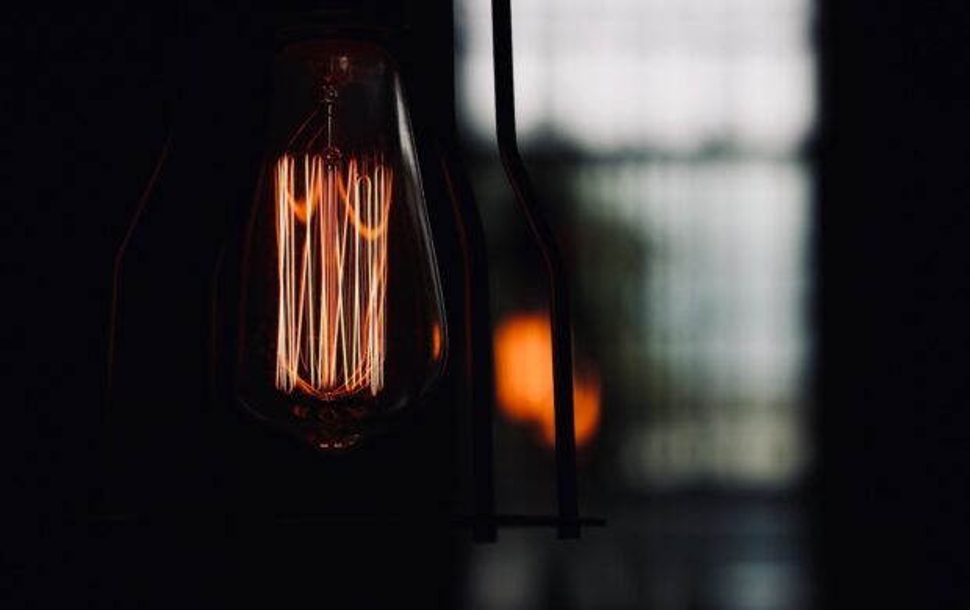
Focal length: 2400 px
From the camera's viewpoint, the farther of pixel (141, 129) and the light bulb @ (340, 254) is pixel (141, 129).
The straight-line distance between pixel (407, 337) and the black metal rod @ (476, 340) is 4.5 cm.
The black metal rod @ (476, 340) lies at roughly 68.1 cm from the camera.
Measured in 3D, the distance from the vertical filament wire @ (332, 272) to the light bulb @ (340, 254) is 0.6 cm.
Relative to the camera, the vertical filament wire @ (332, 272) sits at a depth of 71.9 cm.
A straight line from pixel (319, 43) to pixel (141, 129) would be 13.4 cm long.
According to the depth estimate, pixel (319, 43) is 72.9 cm from the camera.
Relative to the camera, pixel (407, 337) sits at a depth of 72.0 cm.
